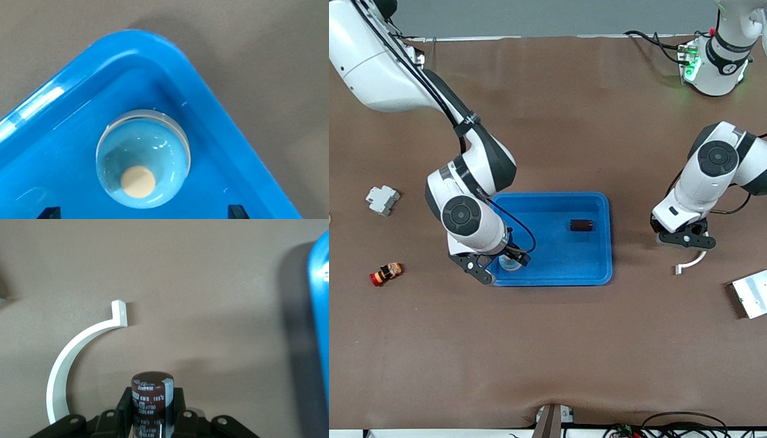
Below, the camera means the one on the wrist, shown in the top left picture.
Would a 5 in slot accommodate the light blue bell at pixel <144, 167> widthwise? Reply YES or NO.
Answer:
YES
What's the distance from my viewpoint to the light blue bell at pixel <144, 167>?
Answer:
6.3 in
